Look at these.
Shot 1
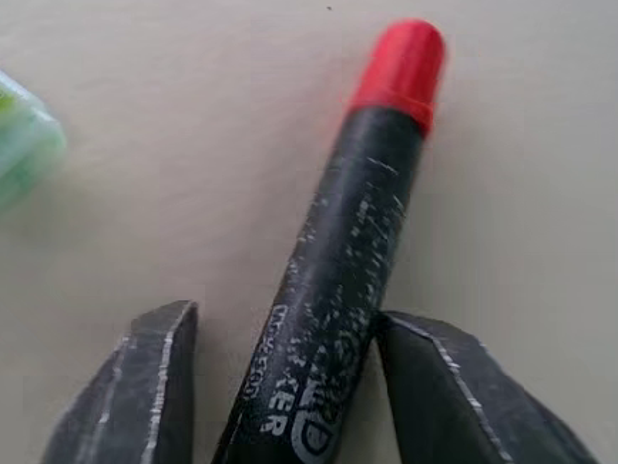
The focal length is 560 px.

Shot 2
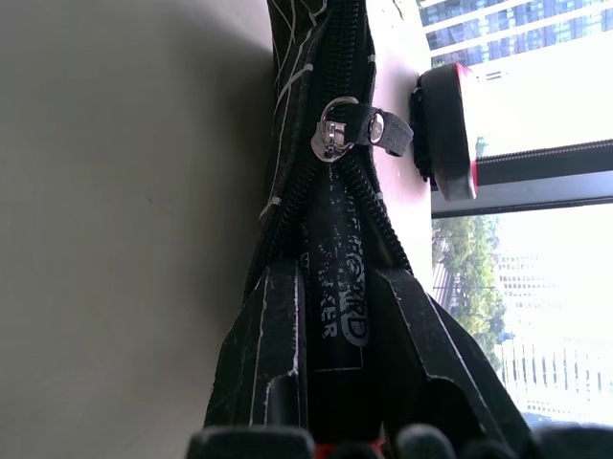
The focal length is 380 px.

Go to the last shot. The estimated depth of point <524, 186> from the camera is 34.3 inches.
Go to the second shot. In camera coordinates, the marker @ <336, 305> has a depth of 3.3 inches.
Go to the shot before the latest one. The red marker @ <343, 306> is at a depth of 3.6 inches.
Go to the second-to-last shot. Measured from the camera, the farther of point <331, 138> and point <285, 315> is point <331, 138>.
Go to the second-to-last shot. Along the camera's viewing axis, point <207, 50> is 5.1 inches out.
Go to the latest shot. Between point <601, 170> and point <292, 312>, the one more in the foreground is point <292, 312>.
